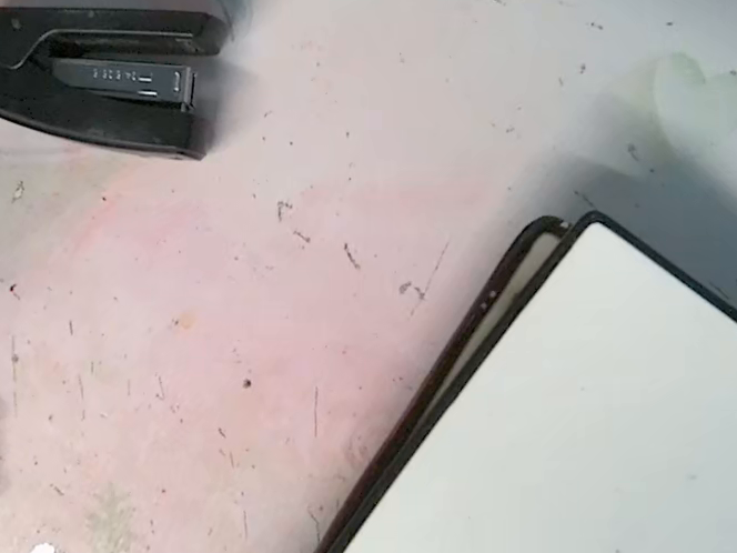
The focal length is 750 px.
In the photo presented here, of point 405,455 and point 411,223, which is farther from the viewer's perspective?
point 411,223

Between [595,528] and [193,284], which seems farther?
[193,284]

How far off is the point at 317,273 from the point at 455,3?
0.105 m

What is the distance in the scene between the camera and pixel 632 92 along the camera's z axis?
0.277 meters

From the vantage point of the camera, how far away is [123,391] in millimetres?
283

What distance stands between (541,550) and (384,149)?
13.6 centimetres

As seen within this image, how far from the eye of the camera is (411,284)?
0.280 meters

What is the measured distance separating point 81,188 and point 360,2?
4.97 inches

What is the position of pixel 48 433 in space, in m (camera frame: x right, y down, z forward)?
(-0.127, 0.058, 0.284)

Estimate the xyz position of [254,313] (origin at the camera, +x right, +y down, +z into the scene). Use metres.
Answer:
(-0.044, 0.013, 0.281)

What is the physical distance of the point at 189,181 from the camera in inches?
11.07

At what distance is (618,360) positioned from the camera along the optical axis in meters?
0.242

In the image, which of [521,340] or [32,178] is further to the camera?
[32,178]

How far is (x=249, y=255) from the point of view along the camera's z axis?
28.1 centimetres

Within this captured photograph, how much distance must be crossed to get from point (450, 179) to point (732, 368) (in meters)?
0.104

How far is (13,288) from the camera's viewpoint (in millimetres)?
284

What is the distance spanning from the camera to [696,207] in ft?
0.910

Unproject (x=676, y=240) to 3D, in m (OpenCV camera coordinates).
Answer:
(0.104, -0.012, 0.278)

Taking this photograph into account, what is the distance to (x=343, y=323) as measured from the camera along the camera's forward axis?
0.921ft

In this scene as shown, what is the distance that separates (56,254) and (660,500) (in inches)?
8.89

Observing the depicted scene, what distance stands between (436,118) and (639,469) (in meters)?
0.127
